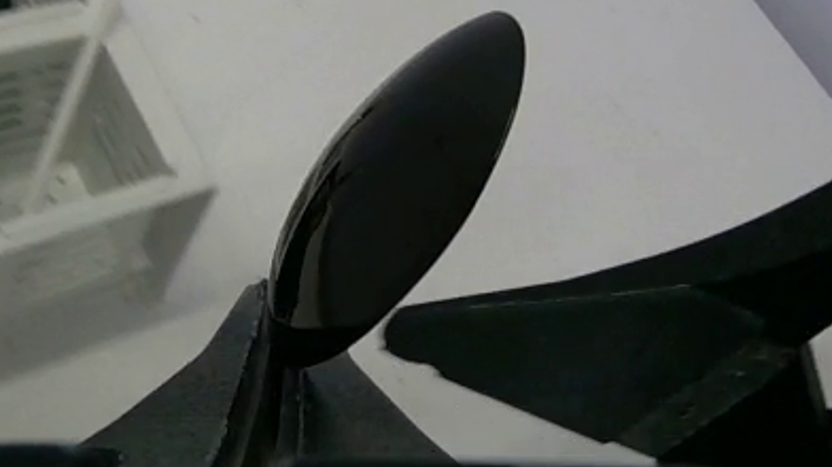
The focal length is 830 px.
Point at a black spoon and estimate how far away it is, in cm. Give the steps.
Position in the image: (395, 183)
Opposite edges: (329, 146), (454, 235)
Apparent size = √((454 − 329)² + (235 − 146)²) = 153 px
Real size ≈ 1.9 cm
Distance from the camera = focal length × real size / apparent size = 830 × 1.9 / 153 = 10.3 cm
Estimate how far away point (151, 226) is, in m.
0.37
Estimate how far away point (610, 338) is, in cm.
17.9
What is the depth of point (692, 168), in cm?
67.9
